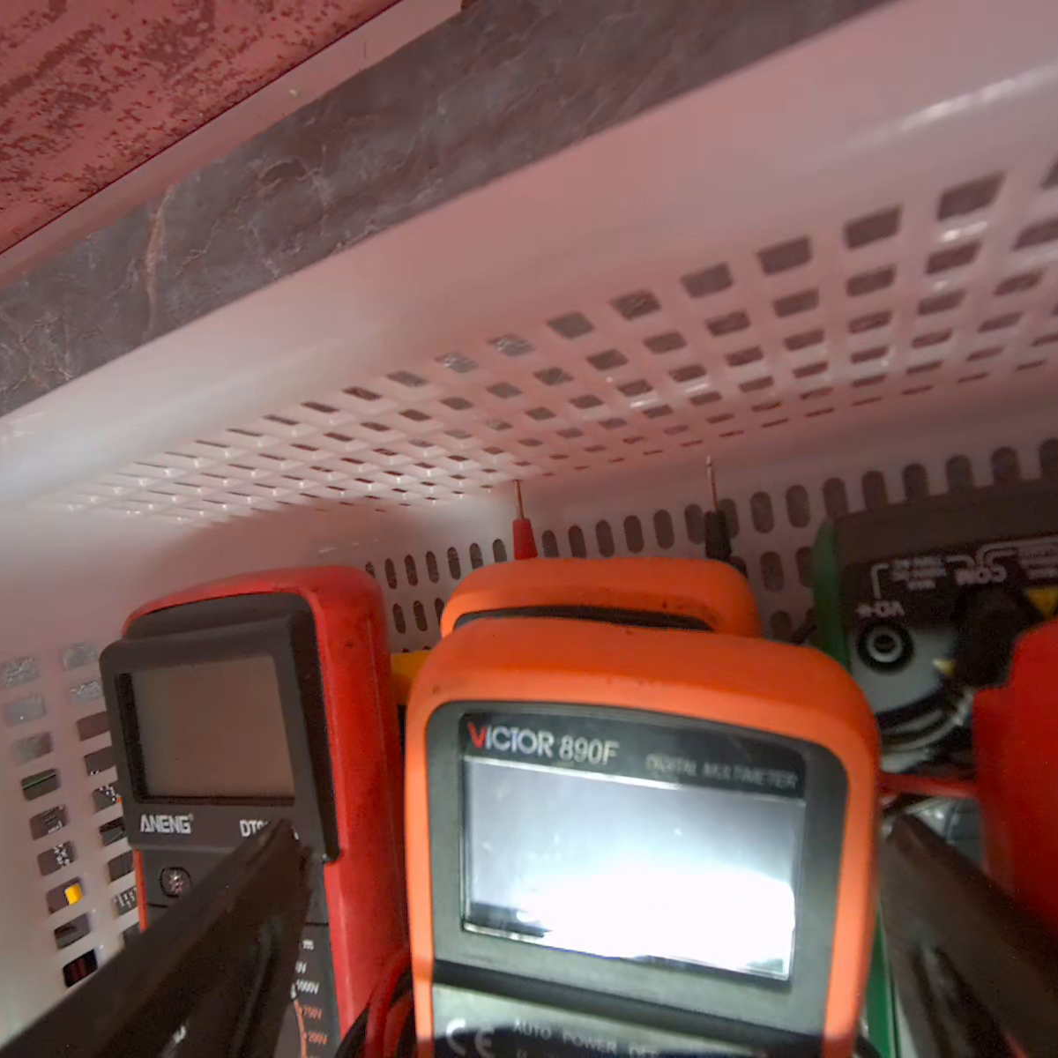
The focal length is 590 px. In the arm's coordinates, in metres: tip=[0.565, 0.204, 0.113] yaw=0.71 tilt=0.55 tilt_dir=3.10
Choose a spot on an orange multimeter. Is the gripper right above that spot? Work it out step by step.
Orange multimeter: pixel (641, 823)
Spot straight below the gripper: (584, 857)
Error right in the image ~ 0.009 m
Error up in the image ~ 0.008 m
Image right, in the arm's axes = (cos(yaw), sin(yaw)) = (cos(0.71), sin(0.71)) = (0.758, 0.652)
Image up, in the arm's axes = (-sin(yaw), cos(yaw)) = (-0.652, 0.758)
Move = error right * image right + error up * image up = 0.009 * (0.758, 0.652) + 0.008 * (-0.652, 0.758) = (0.002, 0.012) m
New position = tip + move = (0.565, 0.204) + (0.002, 0.012) = (0.567, 0.216) m
Distance to move = sqrt(0.002**2 + 0.012**2) = 0.012 m
Lined up (within 0.02 m)? 0.012 < 0.02, so yes
